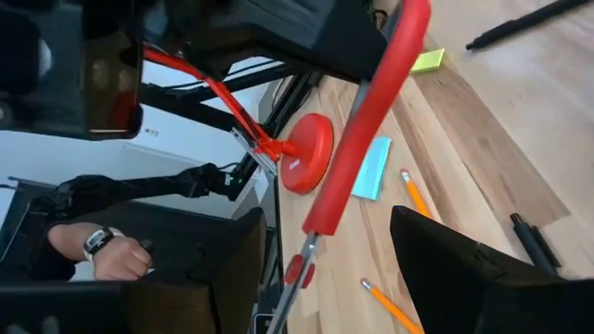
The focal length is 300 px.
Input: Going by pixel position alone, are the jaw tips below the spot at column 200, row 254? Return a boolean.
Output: False.
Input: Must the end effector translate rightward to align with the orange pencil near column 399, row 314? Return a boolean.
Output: True
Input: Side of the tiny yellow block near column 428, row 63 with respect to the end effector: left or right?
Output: Right, no doubt.
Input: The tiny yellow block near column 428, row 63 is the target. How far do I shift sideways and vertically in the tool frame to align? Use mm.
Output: Move 132 mm right and 46 mm up.
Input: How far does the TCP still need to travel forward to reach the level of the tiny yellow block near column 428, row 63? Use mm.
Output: Approx. 266 mm.
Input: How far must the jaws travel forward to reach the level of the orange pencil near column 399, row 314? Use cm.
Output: I'd say 12.5 cm.
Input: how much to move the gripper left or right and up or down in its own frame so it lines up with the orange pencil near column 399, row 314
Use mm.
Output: Move 82 mm right and 180 mm down.
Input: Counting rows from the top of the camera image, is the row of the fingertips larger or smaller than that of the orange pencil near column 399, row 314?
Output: The row number is smaller for the fingertips.
